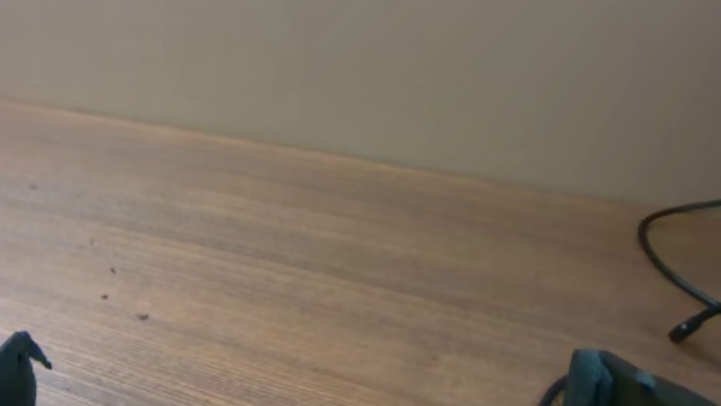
Prompt: Is the plain beige wall at (x=314, y=0) at less than 1.3 m from the camera?
a) No
b) Yes
Response: b

Prompt: Work out how far the surface at (x=33, y=82) is from the camera's viewpoint.
a) 0.501 m
b) 0.708 m
Response: b

Prompt: How far from the plain beige wall at (x=314, y=0) is the surface at (x=33, y=82)?
a) 1.939 m
b) 0.897 m
c) 4.191 m
d) 0.415 m
Response: d

Prompt: Can you tell if the surface at (x=295, y=322) is more than 0.6 m away from the camera?
a) Yes
b) No
Response: b

